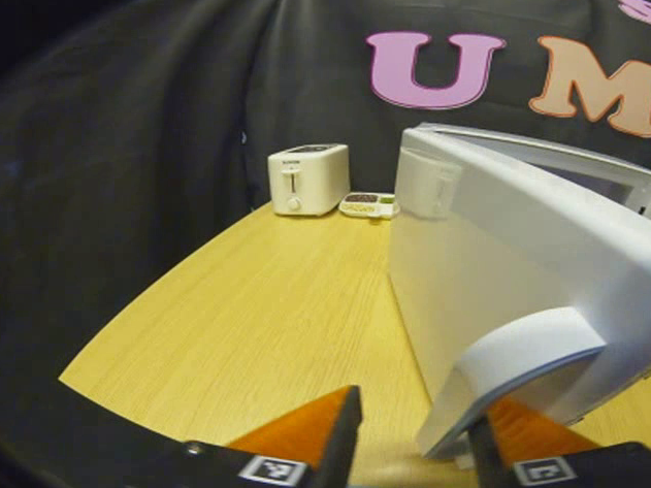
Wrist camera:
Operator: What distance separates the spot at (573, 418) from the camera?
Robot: 7.8 cm
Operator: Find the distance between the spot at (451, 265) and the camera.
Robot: 20.3 cm
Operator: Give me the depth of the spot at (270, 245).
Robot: 56.3 cm
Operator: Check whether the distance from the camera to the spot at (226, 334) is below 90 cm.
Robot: yes
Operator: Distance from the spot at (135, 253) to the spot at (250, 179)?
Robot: 40.3 cm
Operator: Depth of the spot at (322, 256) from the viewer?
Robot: 52.6 cm
